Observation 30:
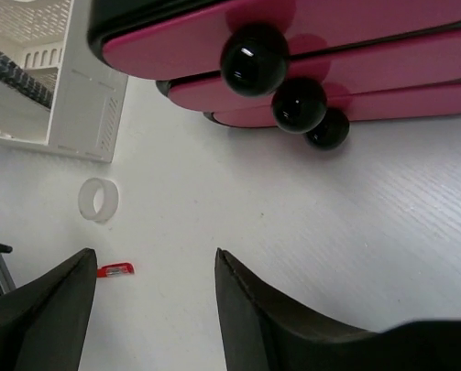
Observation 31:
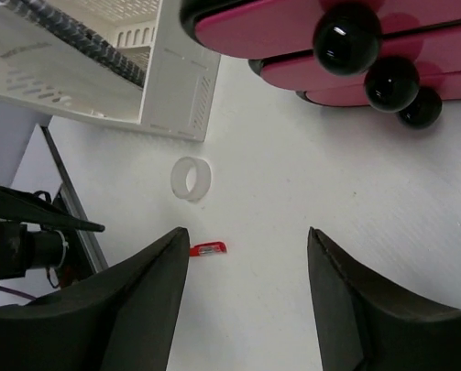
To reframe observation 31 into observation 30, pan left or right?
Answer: right
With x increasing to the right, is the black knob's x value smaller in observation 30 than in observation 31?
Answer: yes
